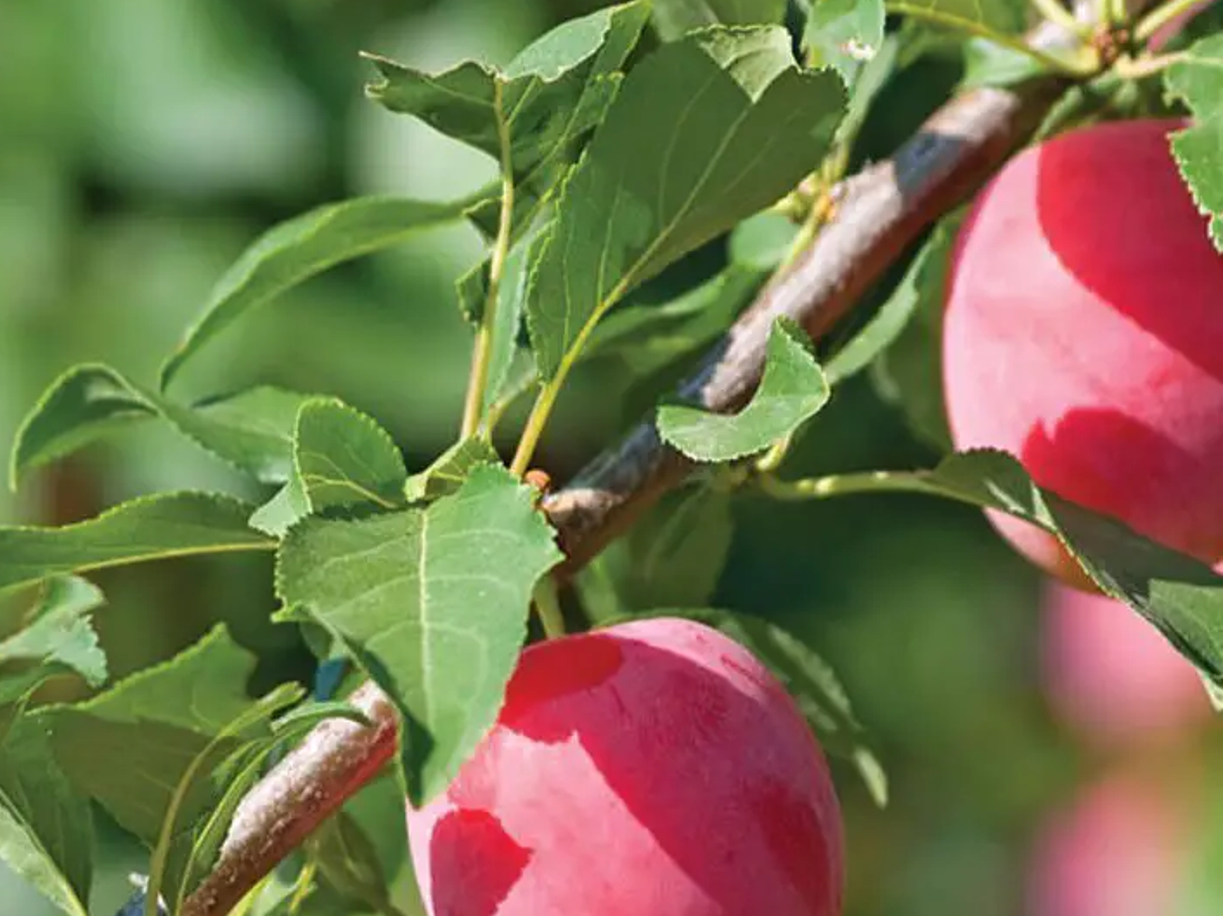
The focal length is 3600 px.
Work out how far the leaf stem at pixel (492, 290) is from the shaded leaf at pixel (679, 180). Tell me briefly.
I get 2.5 centimetres.
The leaf stem at pixel (492, 290) is how far from the camera? Tell me briefly.
I'd say 35.7 centimetres.
Determine the additional camera distance of point (1050, 303) over point (425, 716). Tell me briefly.
Close to 7.5 centimetres.
